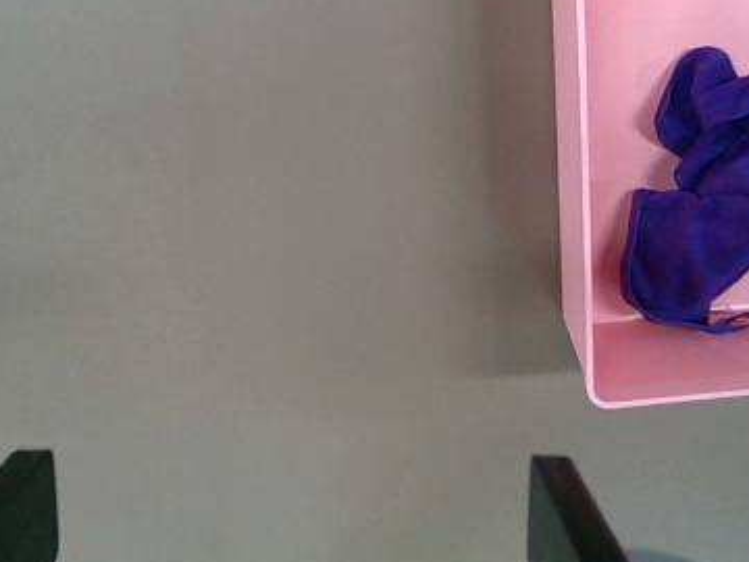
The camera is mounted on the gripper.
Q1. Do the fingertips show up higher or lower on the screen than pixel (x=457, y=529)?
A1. higher

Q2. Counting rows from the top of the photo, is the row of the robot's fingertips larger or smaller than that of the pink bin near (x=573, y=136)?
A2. larger

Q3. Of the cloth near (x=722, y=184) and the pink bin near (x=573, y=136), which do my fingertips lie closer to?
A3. pink bin

